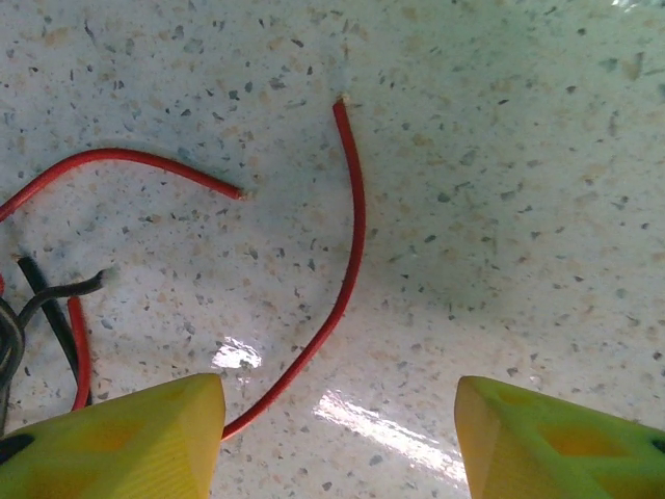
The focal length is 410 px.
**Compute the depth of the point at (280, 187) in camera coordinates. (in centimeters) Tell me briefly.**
Approximately 11.2 cm.

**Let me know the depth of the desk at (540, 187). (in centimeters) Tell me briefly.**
It's about 10.2 cm away.

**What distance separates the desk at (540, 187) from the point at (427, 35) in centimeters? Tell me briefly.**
4.7 cm

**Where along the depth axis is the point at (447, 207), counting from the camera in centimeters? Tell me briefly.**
10.6 cm or so.

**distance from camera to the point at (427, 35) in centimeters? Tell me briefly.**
Somewhere near 9.9 cm.

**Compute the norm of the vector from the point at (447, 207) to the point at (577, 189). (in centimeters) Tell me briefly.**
Estimated: 3.2 cm.

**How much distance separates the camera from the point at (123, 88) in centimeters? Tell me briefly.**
Looks like 11.3 cm.

